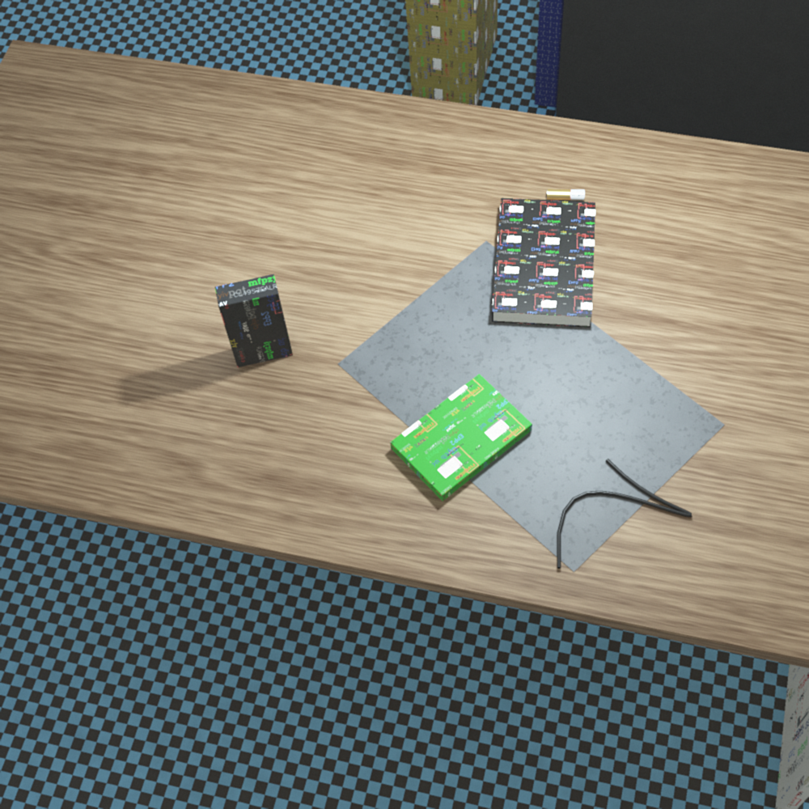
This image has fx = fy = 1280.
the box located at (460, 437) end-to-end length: 0.2m
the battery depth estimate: 2.2m
